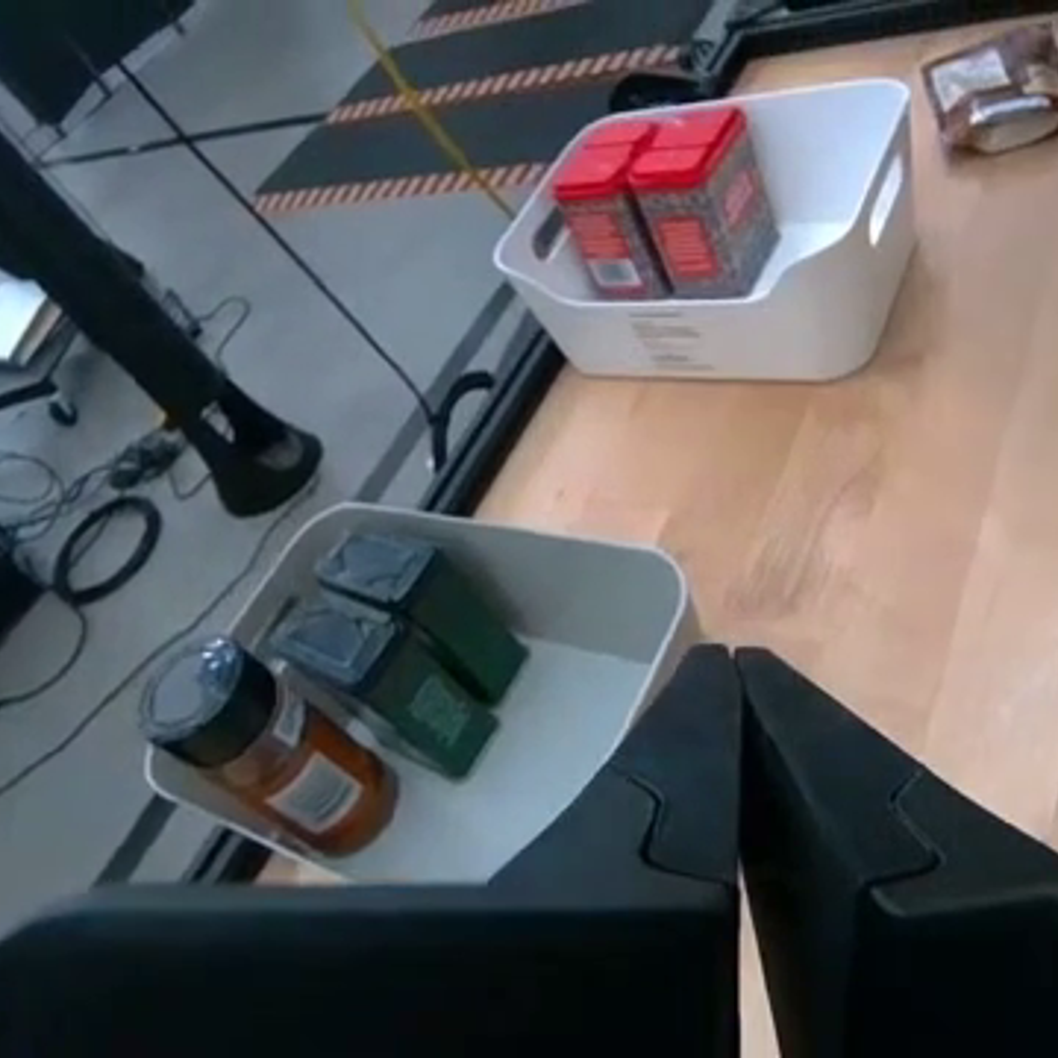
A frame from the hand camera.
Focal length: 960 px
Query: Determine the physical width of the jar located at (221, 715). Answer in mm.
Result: 41
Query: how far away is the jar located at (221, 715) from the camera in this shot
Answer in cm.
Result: 32.6
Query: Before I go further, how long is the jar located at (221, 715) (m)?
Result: 0.108
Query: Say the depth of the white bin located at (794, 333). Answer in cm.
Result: 44.5
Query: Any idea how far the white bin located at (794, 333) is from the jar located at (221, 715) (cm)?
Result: 29.2
